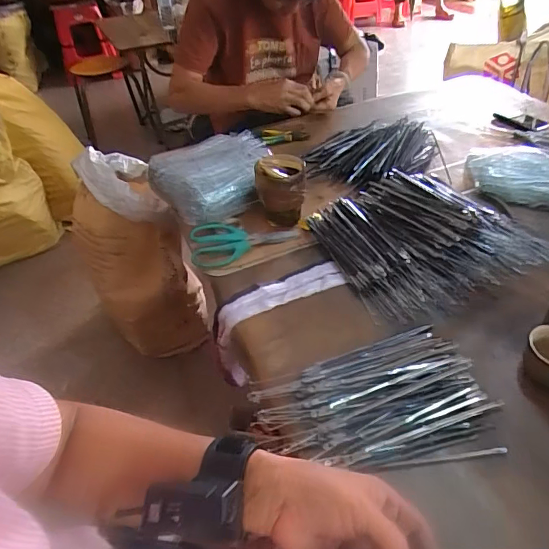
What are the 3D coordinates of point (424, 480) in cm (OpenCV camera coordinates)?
(15.0, 20.5, 45.7)

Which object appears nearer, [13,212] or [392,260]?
[392,260]

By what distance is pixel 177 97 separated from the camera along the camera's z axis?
113.2cm

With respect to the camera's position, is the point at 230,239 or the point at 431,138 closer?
the point at 230,239

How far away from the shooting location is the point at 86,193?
3.766 ft

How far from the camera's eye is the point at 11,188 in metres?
1.594

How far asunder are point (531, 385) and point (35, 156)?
1775 millimetres

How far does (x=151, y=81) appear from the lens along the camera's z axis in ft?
7.195

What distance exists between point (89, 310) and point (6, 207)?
1.523ft

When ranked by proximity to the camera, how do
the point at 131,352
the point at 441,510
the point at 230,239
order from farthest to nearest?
the point at 131,352, the point at 230,239, the point at 441,510

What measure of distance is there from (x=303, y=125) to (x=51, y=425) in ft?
3.077

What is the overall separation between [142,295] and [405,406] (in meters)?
0.856

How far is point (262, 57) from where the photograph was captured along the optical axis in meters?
1.107

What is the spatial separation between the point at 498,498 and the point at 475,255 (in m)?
0.310

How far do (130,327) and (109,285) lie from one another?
141 millimetres

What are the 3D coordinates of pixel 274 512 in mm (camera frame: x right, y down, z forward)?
(1, 168, 330)

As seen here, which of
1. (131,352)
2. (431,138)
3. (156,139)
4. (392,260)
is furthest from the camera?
(156,139)

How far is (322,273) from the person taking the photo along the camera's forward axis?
684 mm

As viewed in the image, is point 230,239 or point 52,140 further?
point 52,140

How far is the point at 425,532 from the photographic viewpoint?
1.122ft

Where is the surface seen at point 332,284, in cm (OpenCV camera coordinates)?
(8.8, 1.4, 67.1)

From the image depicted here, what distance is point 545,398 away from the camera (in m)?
0.511

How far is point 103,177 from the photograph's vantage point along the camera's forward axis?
1.101 metres
